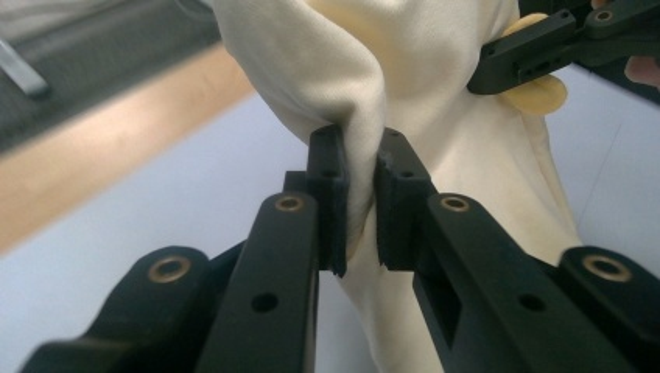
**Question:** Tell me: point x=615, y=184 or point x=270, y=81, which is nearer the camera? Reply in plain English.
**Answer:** Point x=270, y=81, it seems.

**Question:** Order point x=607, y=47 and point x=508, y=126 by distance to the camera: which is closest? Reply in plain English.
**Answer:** Looks like point x=607, y=47.

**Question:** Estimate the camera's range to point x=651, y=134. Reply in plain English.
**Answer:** 35.8 centimeters from the camera.

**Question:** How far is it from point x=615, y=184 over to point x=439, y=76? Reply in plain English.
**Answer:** Close to 30.2 centimeters.

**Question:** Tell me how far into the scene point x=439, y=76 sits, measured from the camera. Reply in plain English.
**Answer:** Approximately 12.3 centimeters.

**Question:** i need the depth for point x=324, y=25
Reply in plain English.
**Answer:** Close to 9.2 centimeters.

